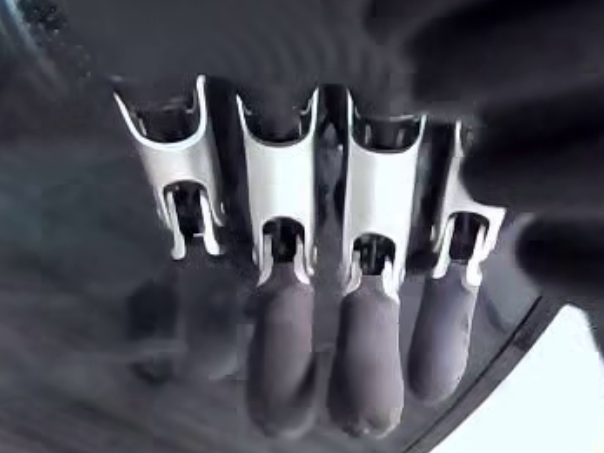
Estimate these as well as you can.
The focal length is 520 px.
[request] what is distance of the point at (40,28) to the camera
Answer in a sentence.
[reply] The range from the camera to the point at (40,28) is 0.109 m.
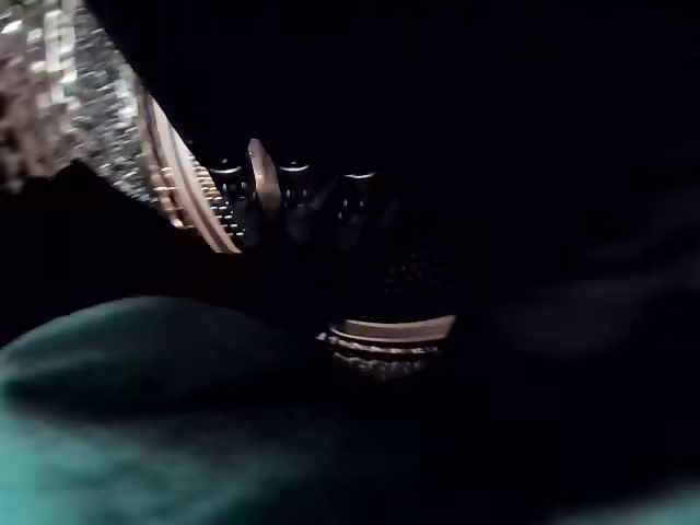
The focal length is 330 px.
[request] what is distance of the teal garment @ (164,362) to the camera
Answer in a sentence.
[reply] The range from the camera to the teal garment @ (164,362) is 0.054 m.
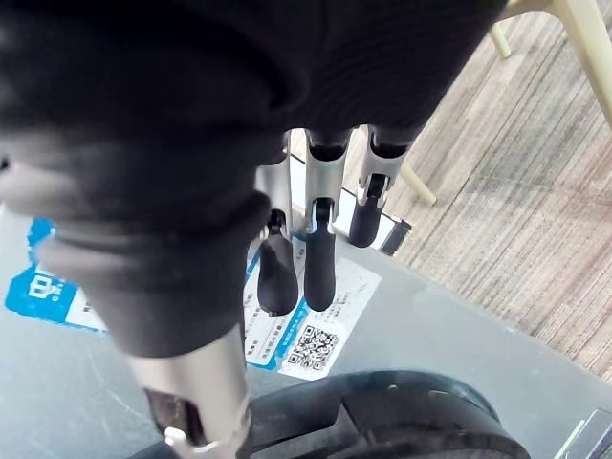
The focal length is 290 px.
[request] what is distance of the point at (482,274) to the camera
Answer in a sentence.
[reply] The range from the camera to the point at (482,274) is 0.599 m.
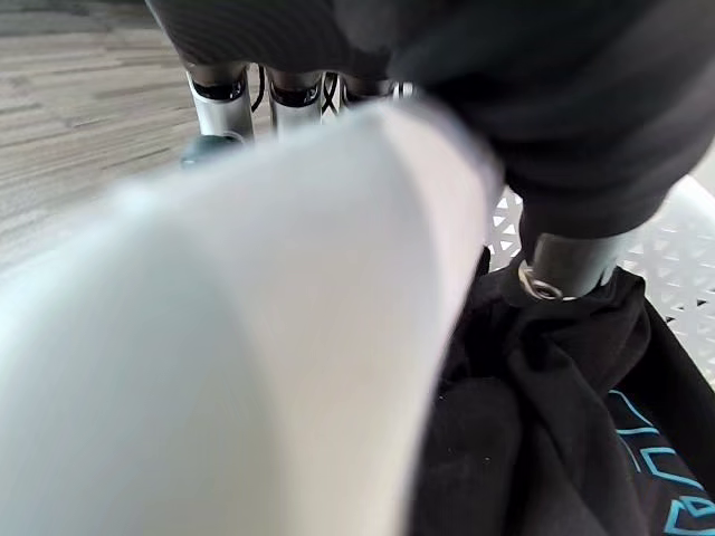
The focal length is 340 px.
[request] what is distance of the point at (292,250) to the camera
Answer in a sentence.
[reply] The range from the camera to the point at (292,250) is 0.061 m.
